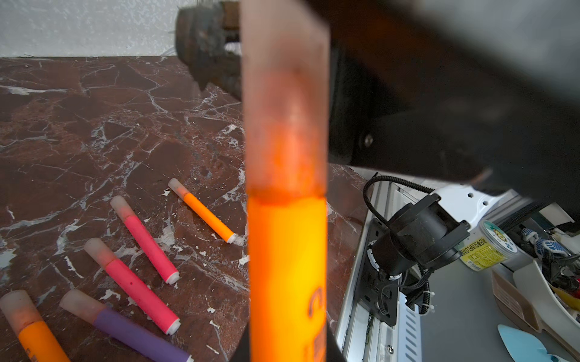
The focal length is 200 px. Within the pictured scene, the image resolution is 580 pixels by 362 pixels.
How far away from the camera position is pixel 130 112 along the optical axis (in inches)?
15.63

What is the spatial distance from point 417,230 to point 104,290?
38.5 cm

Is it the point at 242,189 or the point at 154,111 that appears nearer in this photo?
the point at 242,189

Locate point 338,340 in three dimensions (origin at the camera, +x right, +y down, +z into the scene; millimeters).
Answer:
(66, 200, 271)

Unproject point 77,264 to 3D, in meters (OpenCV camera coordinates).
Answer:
(-0.228, 0.085, 0.219)

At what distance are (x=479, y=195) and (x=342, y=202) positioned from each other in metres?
0.240

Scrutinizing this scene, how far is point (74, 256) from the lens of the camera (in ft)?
0.727

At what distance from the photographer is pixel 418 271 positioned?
1.348 ft

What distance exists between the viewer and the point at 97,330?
0.632 feet

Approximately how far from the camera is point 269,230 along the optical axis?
0.042 metres

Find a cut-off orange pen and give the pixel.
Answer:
(31,332)

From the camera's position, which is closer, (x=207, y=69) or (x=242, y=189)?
(x=207, y=69)

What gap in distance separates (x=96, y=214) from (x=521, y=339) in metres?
0.739

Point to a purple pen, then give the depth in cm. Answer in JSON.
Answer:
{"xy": [134, 335], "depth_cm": 19.1}

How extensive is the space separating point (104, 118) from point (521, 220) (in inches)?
36.28

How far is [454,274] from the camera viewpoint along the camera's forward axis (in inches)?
17.70

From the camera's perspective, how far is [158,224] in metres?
0.278

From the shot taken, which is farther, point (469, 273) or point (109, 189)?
point (469, 273)

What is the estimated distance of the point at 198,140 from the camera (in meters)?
0.422
